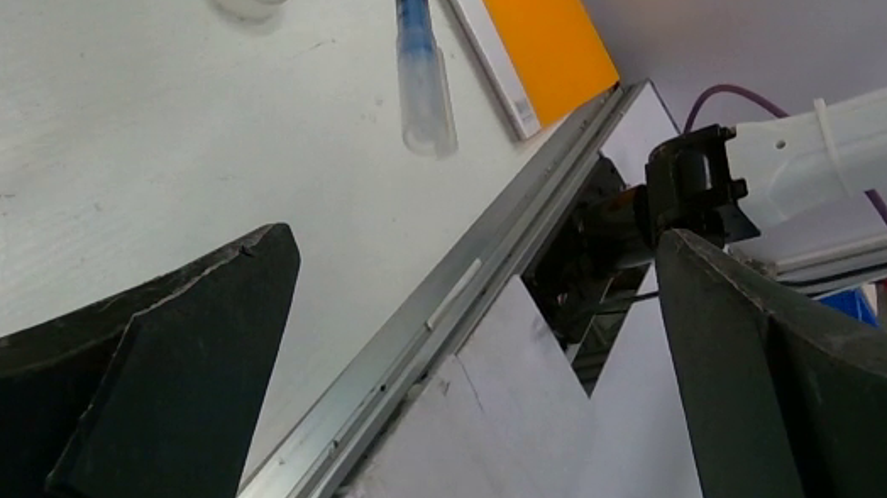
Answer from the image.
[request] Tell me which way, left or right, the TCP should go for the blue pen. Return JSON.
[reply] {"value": "left"}
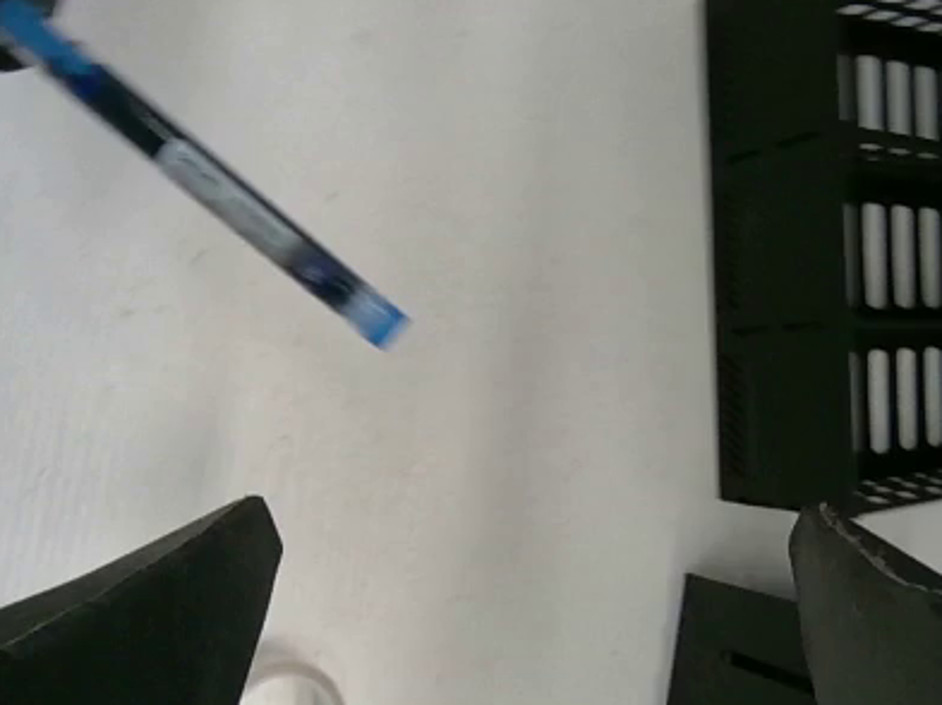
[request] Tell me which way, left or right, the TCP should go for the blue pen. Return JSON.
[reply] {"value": "left"}
